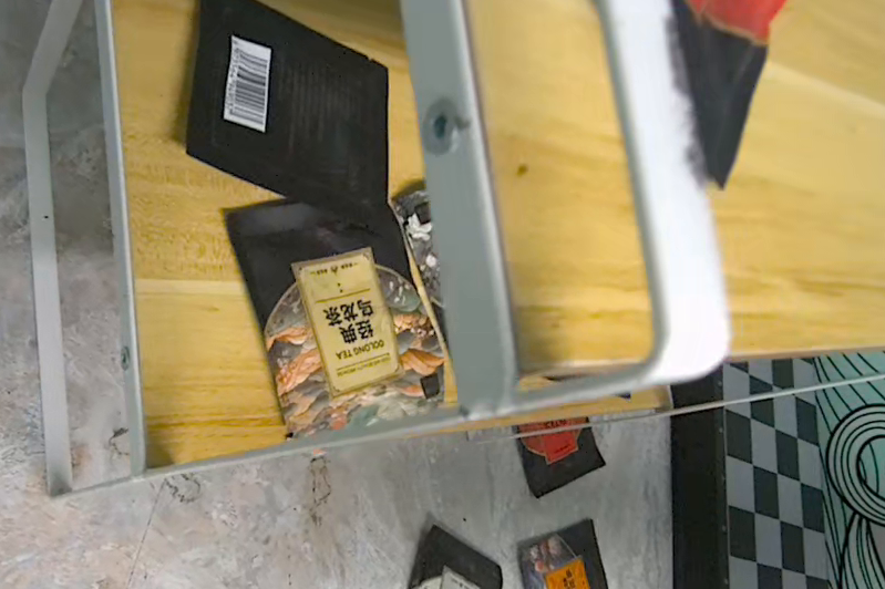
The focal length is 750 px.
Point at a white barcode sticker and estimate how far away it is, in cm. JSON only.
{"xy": [249, 58], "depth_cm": 28.7}
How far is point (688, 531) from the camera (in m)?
0.636
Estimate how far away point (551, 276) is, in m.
0.106
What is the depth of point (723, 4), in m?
0.145
